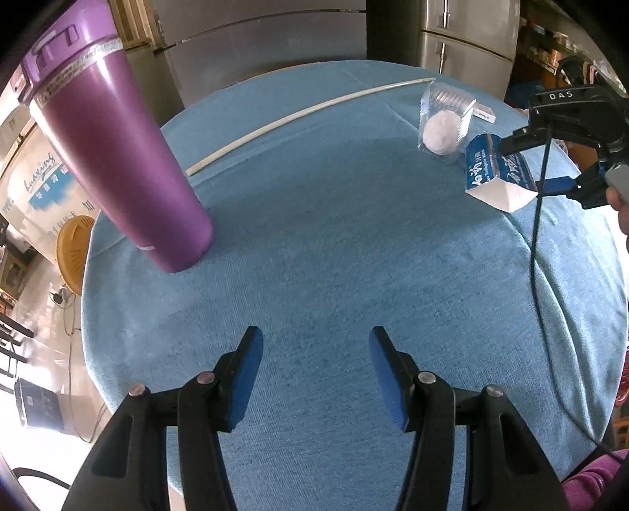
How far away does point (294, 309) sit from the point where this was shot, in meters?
Roughly 0.145 meters from the viewpoint.

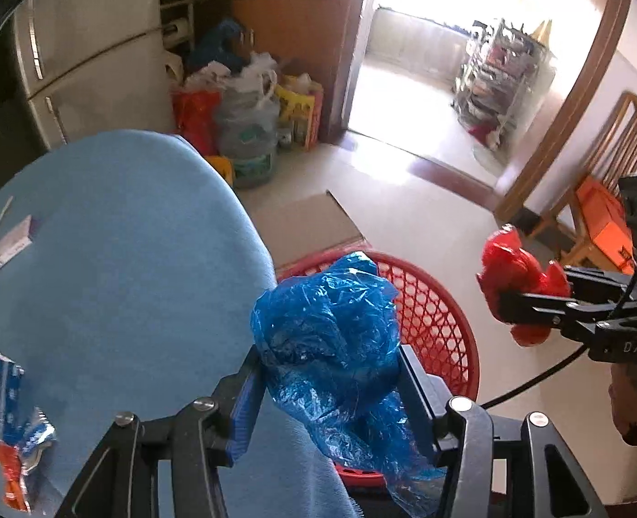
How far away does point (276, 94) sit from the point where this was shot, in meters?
Roughly 1.012 meters from the viewpoint.

